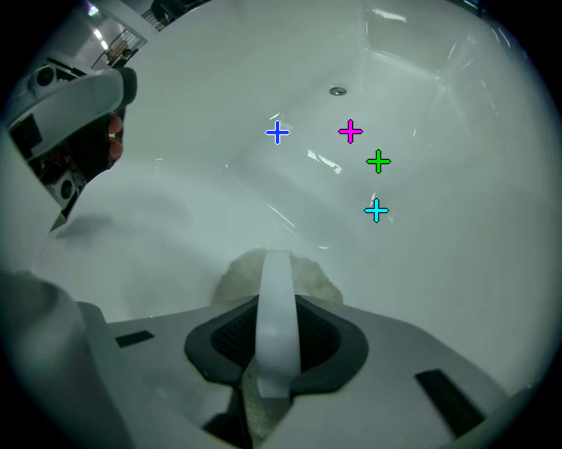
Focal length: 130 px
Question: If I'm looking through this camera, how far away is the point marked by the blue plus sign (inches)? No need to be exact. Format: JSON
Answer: {"result_in": 16}

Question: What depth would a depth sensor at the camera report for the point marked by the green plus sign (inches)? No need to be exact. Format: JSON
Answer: {"result_in": 11}

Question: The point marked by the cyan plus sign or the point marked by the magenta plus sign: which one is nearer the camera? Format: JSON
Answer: {"result": "point marked by the cyan plus sign"}

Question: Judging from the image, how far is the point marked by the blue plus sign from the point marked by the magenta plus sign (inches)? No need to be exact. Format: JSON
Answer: {"result_in": 9}

